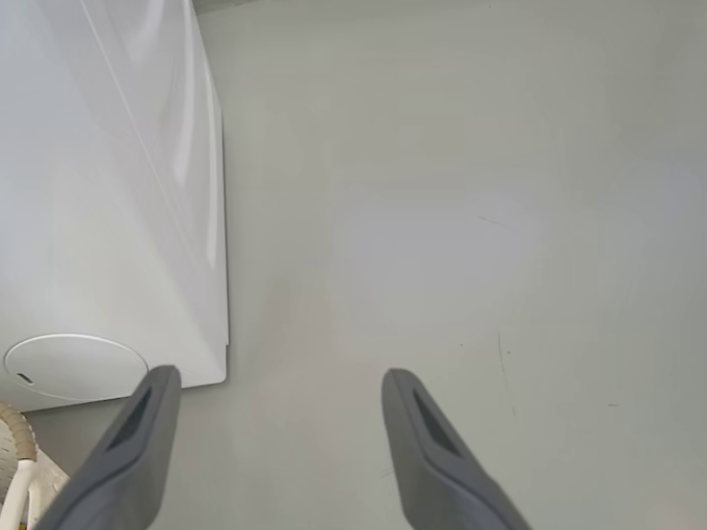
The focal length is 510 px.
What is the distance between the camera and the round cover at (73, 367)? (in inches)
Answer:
about 14.0 in
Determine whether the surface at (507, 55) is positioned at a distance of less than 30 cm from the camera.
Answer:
no
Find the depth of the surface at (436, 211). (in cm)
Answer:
about 54.5 cm
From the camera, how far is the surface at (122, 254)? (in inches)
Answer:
about 10.8 in
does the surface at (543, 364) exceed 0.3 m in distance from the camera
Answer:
yes
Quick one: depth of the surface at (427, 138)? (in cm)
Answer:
about 61.7 cm
